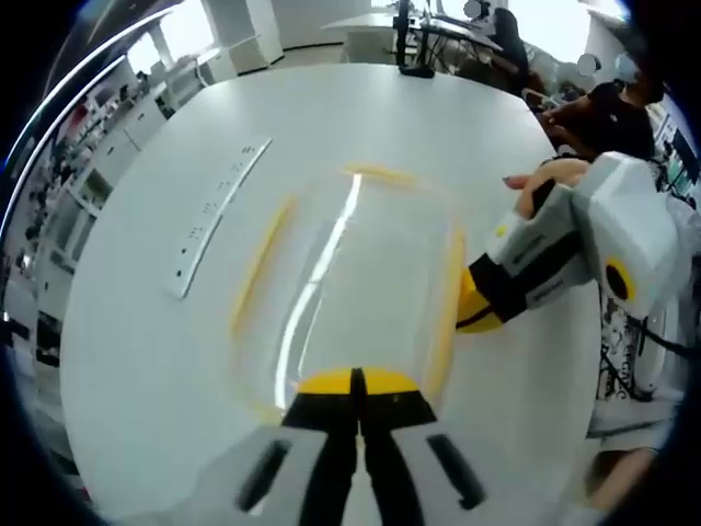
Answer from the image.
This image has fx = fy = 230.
the surface at 302,147 range from camera (cm): 32.0
the surface at 183,157/the surface at 484,237 farther from lens: surface at 183,157
the surface at 408,90 depth from viewpoint (cm): 39.8
the surface at 275,281 camera distance (cm): 23.1
the surface at 329,310 camera range (cm): 21.5
distance from camera to the surface at 364,285 (cm): 22.4
distance between the surface at 329,310 and the surface at 183,157 (cm): 47.3
